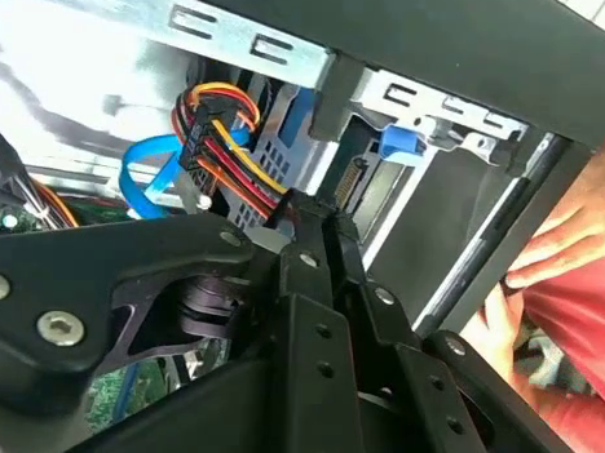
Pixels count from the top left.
**Give me the depth of the surface at (x=506, y=298).**
0.513 meters

**From this vantage point, how far off is the surface at (x=4, y=232)?**
0.286 meters

**Please tell me the depth of the surface at (x=384, y=350) as seen from the camera.**
0.105 meters

**The surface at (x=458, y=89) is how far from the surface at (x=384, y=350)?**
0.097 meters

**which of the surface at (x=322, y=94) and the surface at (x=259, y=275) does the camera see from farther away**
the surface at (x=322, y=94)

**Next, the distance between the surface at (x=259, y=275) and the surface at (x=506, y=298).**
0.455 meters

